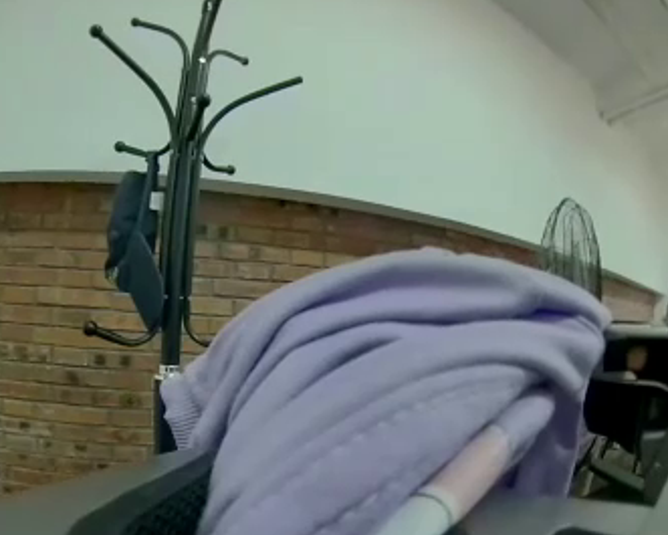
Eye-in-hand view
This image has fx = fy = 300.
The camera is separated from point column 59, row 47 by 56.3 cm.
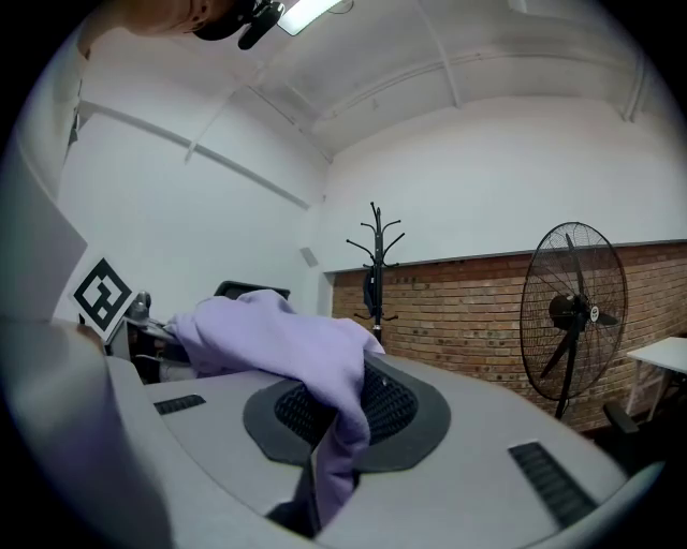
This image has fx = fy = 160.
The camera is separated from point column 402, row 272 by 130.0 cm.
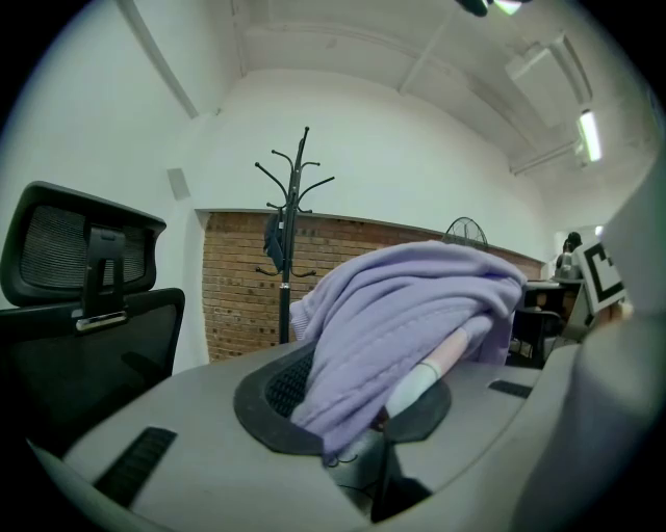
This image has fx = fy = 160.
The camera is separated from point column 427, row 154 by 109.6 cm.
